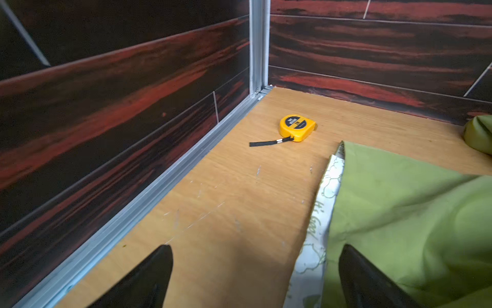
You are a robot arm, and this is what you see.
The TCP must translate sideways to align with the yellow tape measure near (296, 127), by 8.4 centimetres to the right.
Counting only the direction the gripper points, the yellow tape measure near (296, 127) is ahead of the jaw tips by 24.8 centimetres.
